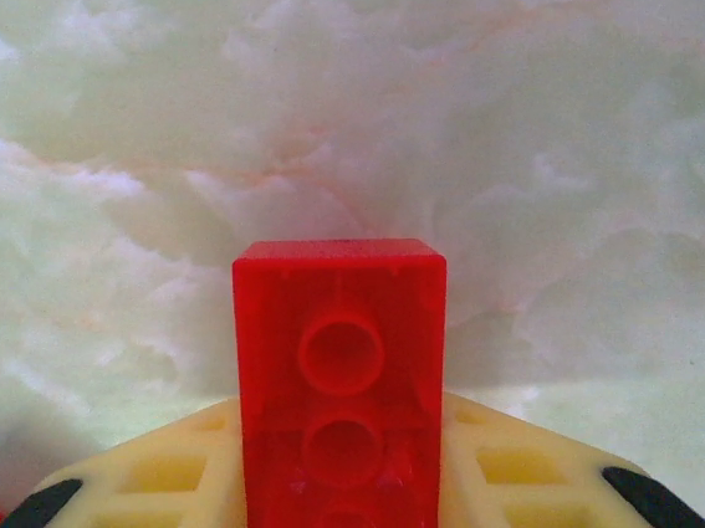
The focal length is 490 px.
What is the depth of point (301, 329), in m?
0.069
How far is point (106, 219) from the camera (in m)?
0.099
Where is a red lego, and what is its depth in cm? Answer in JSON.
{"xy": [342, 317], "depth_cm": 6.7}
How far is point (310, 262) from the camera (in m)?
0.069
